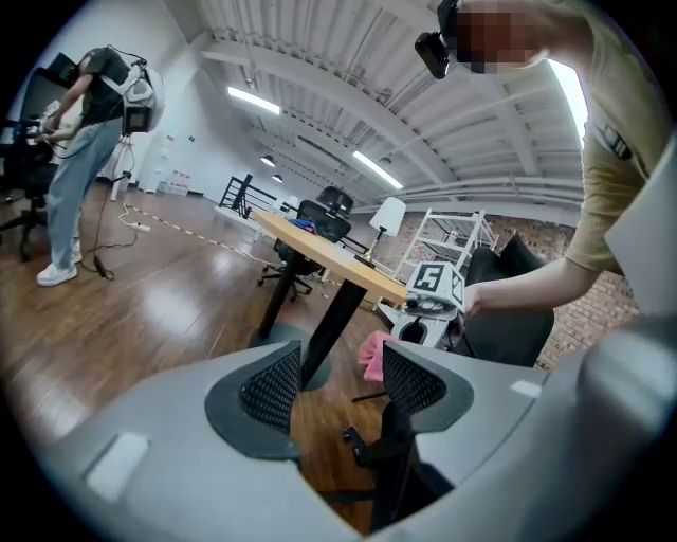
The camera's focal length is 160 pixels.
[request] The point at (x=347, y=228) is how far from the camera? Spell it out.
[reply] one hundred forty-one centimetres
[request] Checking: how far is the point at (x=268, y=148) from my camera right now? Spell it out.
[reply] four hundred sixteen centimetres
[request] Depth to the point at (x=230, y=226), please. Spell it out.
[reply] two hundred seventy-seven centimetres
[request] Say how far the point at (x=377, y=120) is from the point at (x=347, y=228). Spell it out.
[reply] one hundred eighty-eight centimetres
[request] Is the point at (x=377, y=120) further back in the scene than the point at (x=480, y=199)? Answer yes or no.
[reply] no
